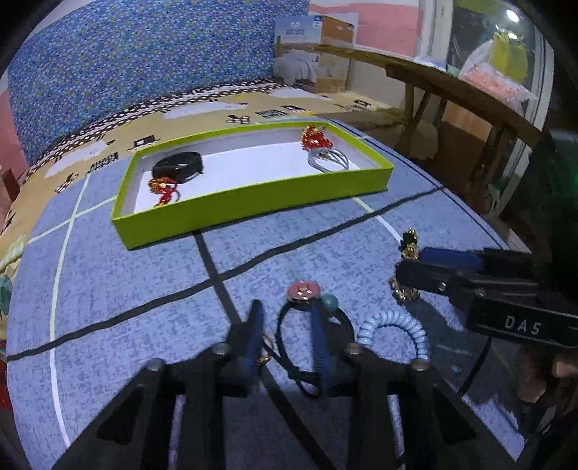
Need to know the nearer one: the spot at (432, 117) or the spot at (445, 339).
Pretty sure it's the spot at (445, 339).
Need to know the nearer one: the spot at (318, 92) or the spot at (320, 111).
Pretty sure it's the spot at (320, 111).
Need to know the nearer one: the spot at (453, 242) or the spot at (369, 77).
Pretty sure it's the spot at (453, 242).
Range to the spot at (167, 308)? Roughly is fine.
Depth: 0.13m.
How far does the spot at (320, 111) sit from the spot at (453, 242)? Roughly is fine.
Somewhere around 0.73m.
